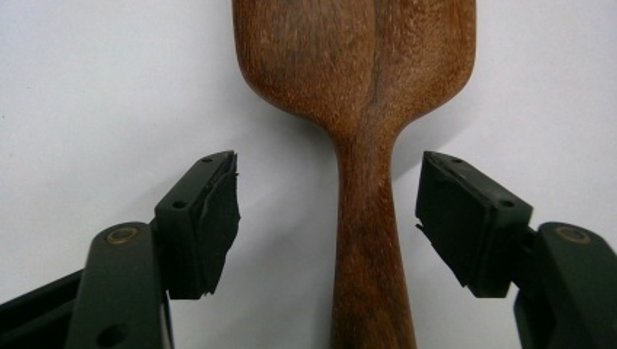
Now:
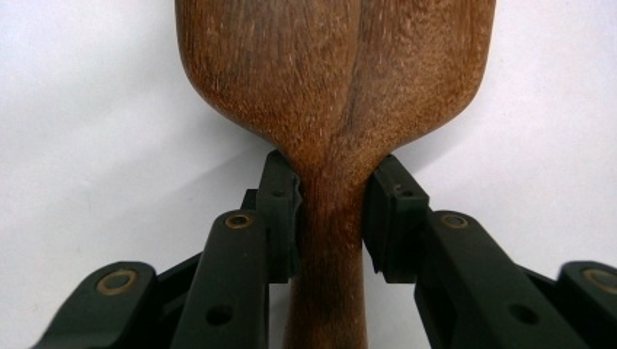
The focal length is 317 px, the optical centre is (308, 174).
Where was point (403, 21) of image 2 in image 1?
[408, 20]
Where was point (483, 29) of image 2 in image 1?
[469, 24]
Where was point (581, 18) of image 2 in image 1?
[556, 22]
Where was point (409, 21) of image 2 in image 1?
[412, 20]
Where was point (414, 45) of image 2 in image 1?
[417, 37]
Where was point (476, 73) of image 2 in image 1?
[469, 57]
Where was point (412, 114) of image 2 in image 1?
[422, 89]
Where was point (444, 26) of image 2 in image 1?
[439, 23]
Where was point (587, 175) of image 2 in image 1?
[584, 151]
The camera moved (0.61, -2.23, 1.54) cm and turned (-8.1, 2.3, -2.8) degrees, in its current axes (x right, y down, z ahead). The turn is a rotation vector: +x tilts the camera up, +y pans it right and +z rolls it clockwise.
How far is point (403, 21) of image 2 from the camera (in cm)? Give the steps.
In image 1: (408, 20)
Lens distortion: small
Without the rotation = (408, 20) rotated by (8.1, -2.3, 2.8) degrees = (411, -32)
Parallax in y = -32 - 21 = -53 px
Pixels from centre = -32 - 174 = -206 px
Depth = (focal length × move down - pixels from centre × move ahead) / parallax = (317 × (-2.23) - (-206) × 1.54) / (-53) = (-706.91 - (-317.24)) / (-53) = -389.67 / (-53) = 7.4 cm
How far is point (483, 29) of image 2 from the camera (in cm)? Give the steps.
In image 1: (469, 24)
Lens distortion: small
Without the rotation = (469, 24) rotated by (8.1, -2.3, 2.8) degrees = (474, -23)
Parallax in y = -23 - 29 = -52 px
Pixels from centre = -23 - 174 = -197 px
Depth = (focal length × move down - pixels from centre × move ahead) / parallax = (317 × (-2.23) - (-197) × 1.54) / (-52) = (-706.91 - (-303.38)) / (-52) = -403.53 / (-52) = 7.8 cm
